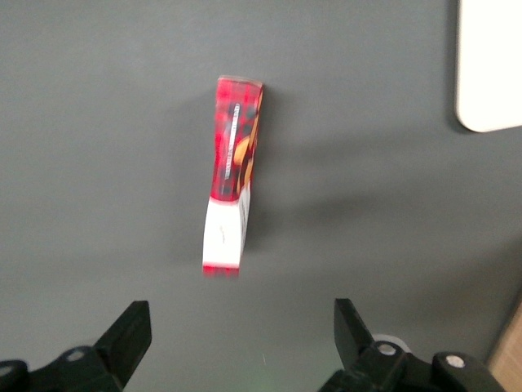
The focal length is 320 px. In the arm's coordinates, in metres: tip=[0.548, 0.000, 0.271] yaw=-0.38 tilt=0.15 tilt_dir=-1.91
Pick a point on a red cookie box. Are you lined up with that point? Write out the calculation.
Red cookie box: pixel (232, 176)
Spot straight below the gripper: (250, 180)
Error right in the picture ≈ -0.017 m
Error up in the picture ≈ 0.019 m
Picture right, in the arm's axes = (cos(yaw), sin(yaw)) = (cos(-0.38), sin(-0.38)) = (0.929, -0.371)
Picture up, in the arm's axes = (-sin(yaw), cos(yaw)) = (0.371, 0.929)
Move = error right * picture right + error up * picture up = -0.017 * (0.929, -0.371) + 0.019 * (0.371, 0.929) = (-0.009, 0.024) m
Target = tip + move = (0.548, 0.000) + (-0.009, 0.024) = (0.539, 0.024) m
Length of the move = sqrt((-0.009)^2 + 0.024^2) = 0.026 m
Lined up (within 0.02 m)? 0.026 >= 0.02, so no
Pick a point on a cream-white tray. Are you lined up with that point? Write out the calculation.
Cream-white tray: pixel (489, 65)
Spot straight below the gripper: (250, 180)
Error right in the picture ≈ 0.293 m
Error up in the picture ≈ 0.133 m
Picture right, in the arm's axes = (cos(yaw), sin(yaw)) = (cos(-0.38), sin(-0.38)) = (0.929, -0.371)
Picture up, in the arm's axes = (-sin(yaw), cos(yaw)) = (0.371, 0.929)
Move = error right * picture right + error up * picture up = 0.293 * (0.929, -0.371) + 0.133 * (0.371, 0.929) = (0.322, 0.015) m
Target = tip + move = (0.548, 0.000) + (0.322, 0.015) = (0.870, 0.015) m
Length of the move = sqrt(0.322^2 + 0.015^2) = 0.322 m
Lined up (within 0.02 m)? 0.322 >= 0.02, so no
